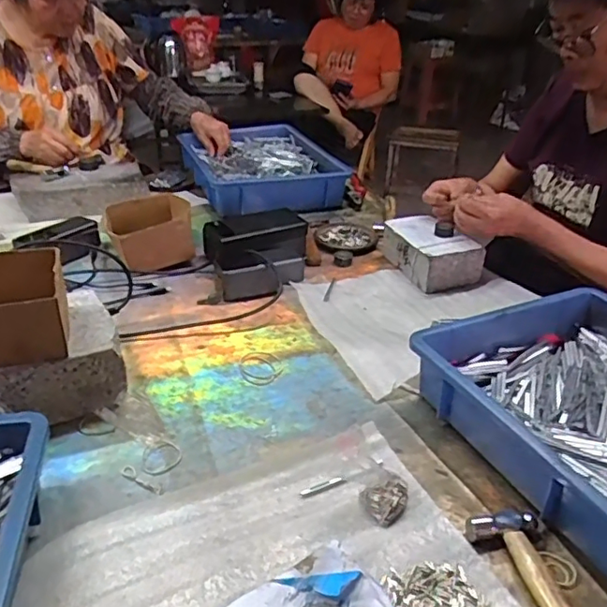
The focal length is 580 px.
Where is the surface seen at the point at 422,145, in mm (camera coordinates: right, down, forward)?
(476, -629, 2304)

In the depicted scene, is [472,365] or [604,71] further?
[604,71]

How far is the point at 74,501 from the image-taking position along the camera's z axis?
1.722ft

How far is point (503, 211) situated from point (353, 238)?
0.264 meters

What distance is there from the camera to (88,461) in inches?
22.15

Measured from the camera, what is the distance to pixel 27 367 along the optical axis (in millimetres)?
561

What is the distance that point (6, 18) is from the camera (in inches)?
45.82

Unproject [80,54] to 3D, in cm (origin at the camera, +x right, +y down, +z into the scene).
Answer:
(-48.6, -54.1, 125.8)

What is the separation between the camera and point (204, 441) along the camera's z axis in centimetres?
59.0

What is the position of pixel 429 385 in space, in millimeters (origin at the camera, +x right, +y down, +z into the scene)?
(141, 92, 649)

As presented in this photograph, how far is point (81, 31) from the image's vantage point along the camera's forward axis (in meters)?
1.235

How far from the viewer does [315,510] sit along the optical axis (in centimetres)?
51.6

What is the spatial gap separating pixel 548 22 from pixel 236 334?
1.899ft

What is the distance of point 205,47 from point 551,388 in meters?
2.083

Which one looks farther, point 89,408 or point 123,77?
point 123,77

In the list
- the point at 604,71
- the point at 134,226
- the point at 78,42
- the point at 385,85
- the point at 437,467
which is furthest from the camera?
the point at 385,85

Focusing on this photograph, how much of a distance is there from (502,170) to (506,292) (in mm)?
316

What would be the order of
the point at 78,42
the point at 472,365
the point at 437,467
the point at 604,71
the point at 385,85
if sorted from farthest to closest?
the point at 385,85 > the point at 78,42 > the point at 604,71 > the point at 472,365 > the point at 437,467

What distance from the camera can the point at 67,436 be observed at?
1.929ft

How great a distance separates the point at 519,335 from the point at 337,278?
0.978 ft

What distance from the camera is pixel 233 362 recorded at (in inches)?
27.73

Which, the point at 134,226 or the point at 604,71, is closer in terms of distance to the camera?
the point at 604,71

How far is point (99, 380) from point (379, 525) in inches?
12.48
